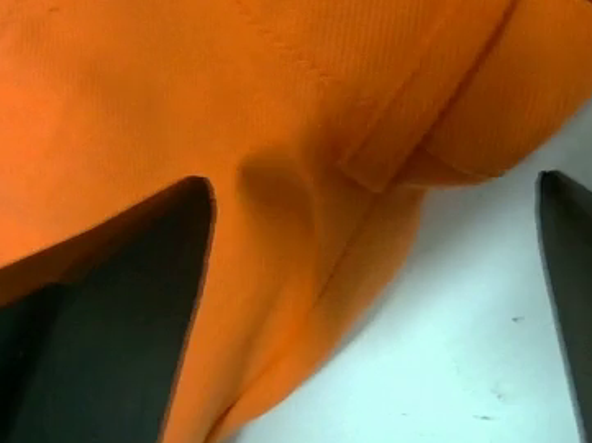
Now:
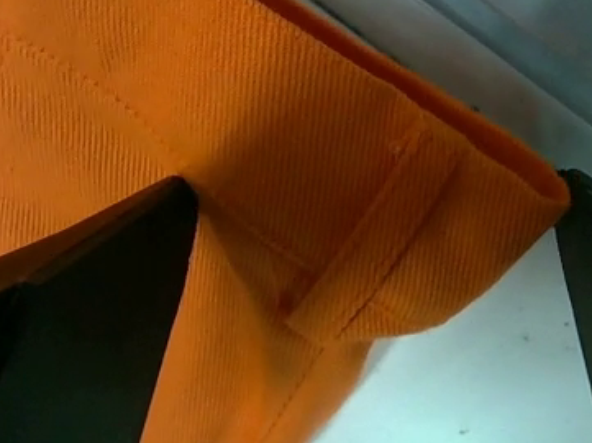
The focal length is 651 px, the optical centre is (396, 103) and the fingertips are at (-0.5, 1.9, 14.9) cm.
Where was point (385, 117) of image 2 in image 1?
out of view
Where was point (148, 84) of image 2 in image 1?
out of view
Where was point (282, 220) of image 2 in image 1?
[333, 52]
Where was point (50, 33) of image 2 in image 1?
out of view
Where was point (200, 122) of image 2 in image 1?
out of view
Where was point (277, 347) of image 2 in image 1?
[328, 201]
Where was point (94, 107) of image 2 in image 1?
out of view
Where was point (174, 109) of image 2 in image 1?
out of view
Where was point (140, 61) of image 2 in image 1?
out of view
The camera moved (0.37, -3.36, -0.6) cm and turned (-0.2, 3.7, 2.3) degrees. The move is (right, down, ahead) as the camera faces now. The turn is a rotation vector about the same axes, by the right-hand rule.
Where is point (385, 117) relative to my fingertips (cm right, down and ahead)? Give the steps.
Match in image 1: out of view, so can't triangulate
Depth ≈ 13.6 cm
Right of the camera = (x − centre x) × depth ÷ focal length = (385 − 396) × 13.6 ÷ 651 = -0.2 cm
Down from the camera = (y − centre y) × depth ÷ focal length = (117 − 103) × 13.6 ÷ 651 = 0.3 cm
Offset = (right, down, depth) − fingertips = (-0.2, 0.3, 13.6) − (-0.5, 1.9, 14.9) = (0.3, -1.6, -1.3) cm
Would closing now pinch that exact spot? no
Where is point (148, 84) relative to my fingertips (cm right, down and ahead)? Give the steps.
Match in image 1: out of view, so can't triangulate
Depth ≈ 14.3 cm
Right of the camera = (x − centre x) × depth ÷ focal length = (148 − 396) × 14.3 ÷ 651 = -5.4 cm
Down from the camera = (y − centre y) × depth ÷ focal length = (84 − 103) × 14.3 ÷ 651 = -0.4 cm
Offset = (right, down, depth) − fingertips = (-5.4, -0.4, 14.3) − (-0.5, 1.9, 14.9) = (-4.9, -2.3, -0.6) cm
Would closing now pinch that exact spot? no
